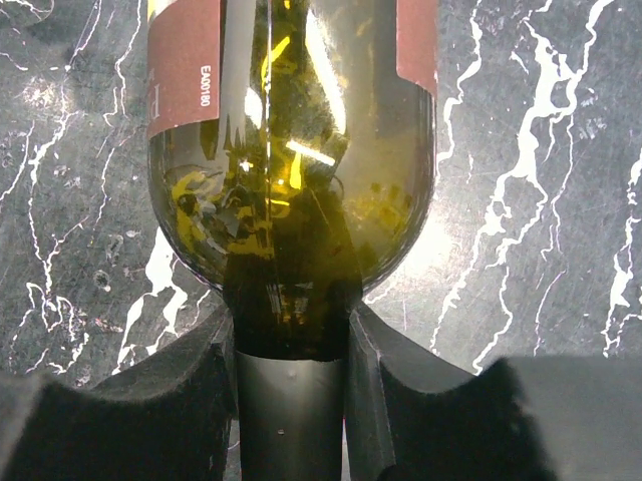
Q: What's the depth to the point at (193,301)?
A: 17.8 cm
Q: Let me check the distance from the point at (414,379) to the point at (54,161).
A: 16.9 cm
Q: What's the straight distance from the point at (193,301) over to the point at (114,312)?
A: 3.2 cm
Q: Tell me whether the point at (414,379) is closer to the camera than the point at (114,312). True or false?
A: True
Q: In the actual world, the point at (258,94) is how far from the point at (585,215)?
A: 17.0 cm
Q: Please verify whether the lens is less than 20 cm from the point at (258,94). True or false?
A: True
